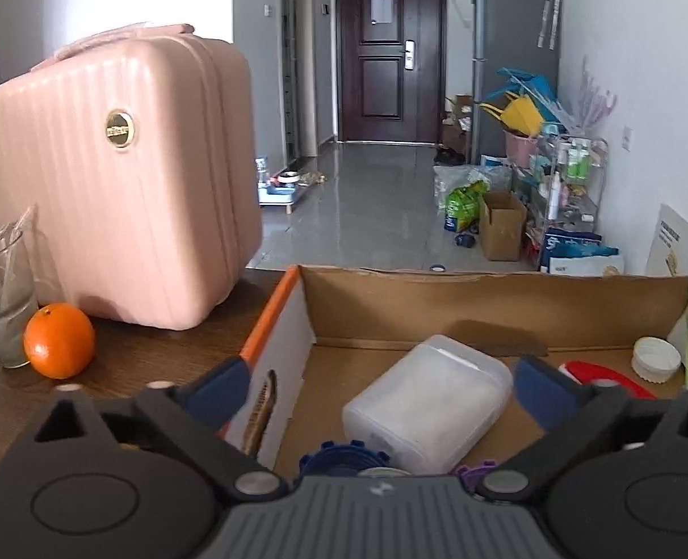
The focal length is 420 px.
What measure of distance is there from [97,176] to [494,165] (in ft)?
8.260

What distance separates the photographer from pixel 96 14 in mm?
2179

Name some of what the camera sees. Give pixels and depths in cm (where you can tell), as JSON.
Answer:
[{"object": "orange-rimmed cardboard box", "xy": [272, 314], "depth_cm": 24.2}, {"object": "purple cap", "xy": [477, 473]}, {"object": "translucent plastic case", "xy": [426, 405], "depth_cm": 21.7}, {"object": "pink suitcase", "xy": [113, 195], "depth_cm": 27.0}, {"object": "blue cap", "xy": [343, 456], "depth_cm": 21.0}]

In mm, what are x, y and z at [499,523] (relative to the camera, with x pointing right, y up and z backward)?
(21, -35, -49)

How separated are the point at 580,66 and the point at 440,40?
2321 mm

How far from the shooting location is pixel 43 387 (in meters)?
0.275

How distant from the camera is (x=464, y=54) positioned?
3721 millimetres

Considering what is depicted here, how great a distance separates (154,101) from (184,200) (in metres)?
0.071

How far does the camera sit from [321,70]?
3.680 metres

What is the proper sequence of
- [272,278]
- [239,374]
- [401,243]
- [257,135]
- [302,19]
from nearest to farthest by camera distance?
[239,374] < [272,278] < [401,243] < [257,135] < [302,19]

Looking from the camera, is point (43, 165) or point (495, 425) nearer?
point (495, 425)

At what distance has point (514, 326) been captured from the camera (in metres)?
0.292

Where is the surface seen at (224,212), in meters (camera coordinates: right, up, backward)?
(-0.094, 0.051, -0.320)

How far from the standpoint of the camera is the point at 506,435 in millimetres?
236

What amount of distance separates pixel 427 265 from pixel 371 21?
121.74 inches

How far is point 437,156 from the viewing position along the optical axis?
12.226 ft

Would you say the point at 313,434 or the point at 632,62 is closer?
the point at 313,434

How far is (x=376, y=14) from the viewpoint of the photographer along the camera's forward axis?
3.718 m
